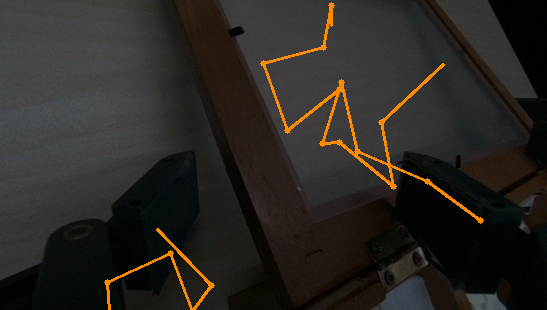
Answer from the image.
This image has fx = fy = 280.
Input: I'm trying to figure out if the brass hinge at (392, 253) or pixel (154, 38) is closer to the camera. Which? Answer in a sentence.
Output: It looks like the brass hinge at (392, 253) is nearer.
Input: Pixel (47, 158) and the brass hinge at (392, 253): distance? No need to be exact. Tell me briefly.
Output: 120 mm or so.
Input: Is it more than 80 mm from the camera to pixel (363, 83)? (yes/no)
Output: yes
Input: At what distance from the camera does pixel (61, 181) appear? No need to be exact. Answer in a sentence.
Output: Pixel (61, 181) sits about 94 mm away.
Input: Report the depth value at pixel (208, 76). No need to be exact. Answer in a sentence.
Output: That's 94 mm.
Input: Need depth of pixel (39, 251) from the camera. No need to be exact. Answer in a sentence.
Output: Its depth is about 86 mm.
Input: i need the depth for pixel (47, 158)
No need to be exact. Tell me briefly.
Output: Looks like 94 mm.
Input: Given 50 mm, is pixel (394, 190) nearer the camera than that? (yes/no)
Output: no
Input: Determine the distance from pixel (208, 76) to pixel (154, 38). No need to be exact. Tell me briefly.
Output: Roughly 55 mm in a straight line.
